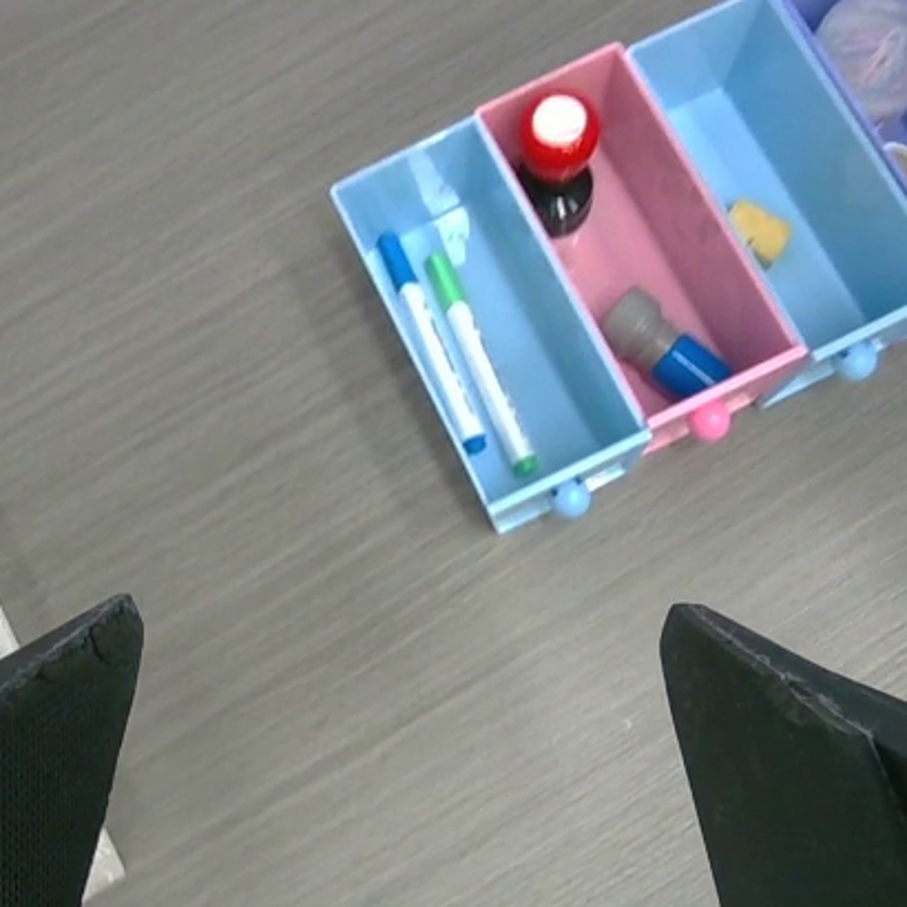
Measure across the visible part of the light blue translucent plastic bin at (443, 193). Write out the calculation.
Actual size ~ 17.9 cm
Edge pixels: (403, 151), (586, 505)
Size in the image = sqrt((586 - 403)**2 + (505 - 151)**2) = 399 px
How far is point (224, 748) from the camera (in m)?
0.42
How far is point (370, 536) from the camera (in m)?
0.43
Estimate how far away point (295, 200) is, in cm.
46.7
